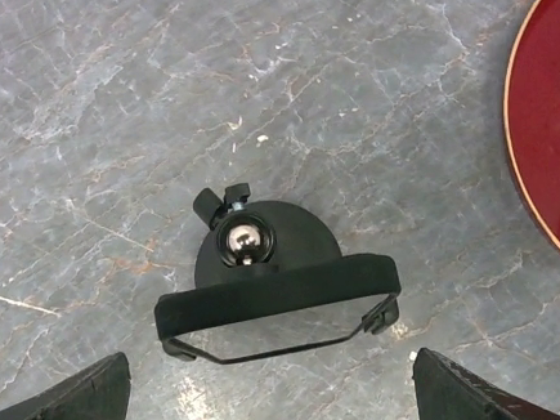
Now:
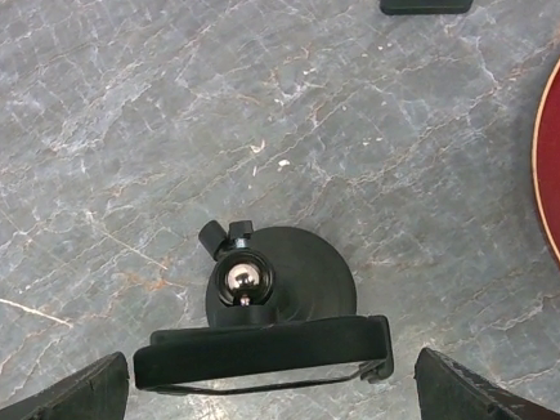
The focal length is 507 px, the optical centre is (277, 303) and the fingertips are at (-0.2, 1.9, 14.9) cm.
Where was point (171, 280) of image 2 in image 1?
[158, 261]
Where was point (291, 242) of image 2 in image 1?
[276, 215]
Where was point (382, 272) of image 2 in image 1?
[367, 239]
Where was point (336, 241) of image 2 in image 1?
[320, 212]
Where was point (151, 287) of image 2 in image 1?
[138, 271]
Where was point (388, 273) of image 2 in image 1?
[372, 240]
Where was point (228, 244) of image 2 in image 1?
[224, 210]
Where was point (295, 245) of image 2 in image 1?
[280, 218]
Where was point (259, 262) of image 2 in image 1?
[259, 222]
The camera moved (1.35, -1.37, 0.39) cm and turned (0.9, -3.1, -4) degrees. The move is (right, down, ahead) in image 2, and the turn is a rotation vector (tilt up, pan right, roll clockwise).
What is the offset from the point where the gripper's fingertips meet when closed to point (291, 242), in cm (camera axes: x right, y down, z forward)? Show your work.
Match in image 1: (276, 215)
Lens distortion: small
Corrected for the turn = (276, 215) rotated by (-0.9, 3.1, 4) degrees = (309, 224)
Parallax in x = 309 - 291 = 18 px
Pixels from centre = 309 - 277 = 32 px
Depth = (focal length * move right - pixels from centre * move ahead) / parallax = (507 * 1.35 - 32 * 0.39) / 18 = (684.45 - 12.48) / 18 = 671.97 / 18 = 37.3 cm
Right of the camera = (x - centre x) * depth / focal length = (291 - 277) * 37.3 / 507 = 1.0 cm
Down from the camera = (y - centre y) * depth / focal length = (242 - 303) * 37.3 / 507 = -4.5 cm
From the fingertips = (right, down, depth) - fingertips = (1.0, -4.5, 37.3) - (-0.2, 1.9, 14.9) = (1.2, -6.4, 22.4) cm
Between the fingers? no
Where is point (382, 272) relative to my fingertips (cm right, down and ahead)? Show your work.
Match in image 1: (367, 239)
Lens distortion: small
Corrected for the turn = (367, 239) rotated by (-0.9, 3.1, 4) degrees = (399, 254)
Parallax in y = 254 - 272 = -18 px
Pixels from centre = 254 - 303 = -49 px
Depth = (focal length * move down - pixels from centre * move ahead) / parallax = (507 * (-1.37) - (-49) * 0.39) / (-18) = (-694.59 - (-19.11)) / (-18) = -675.48 / (-18) = 37.5 cm
Right of the camera = (x - centre x) * depth / focal length = (382 - 277) * 37.5 / 507 = 7.8 cm
Down from the camera = (y - centre y) * depth / focal length = (272 - 303) * 37.5 / 507 = -2.3 cm
From the fingertips = (right, down, depth) - fingertips = (7.8, -2.3, 37.5) - (-0.2, 1.9, 14.9) = (8.0, -4.2, 22.6) cm
Between the fingers? no
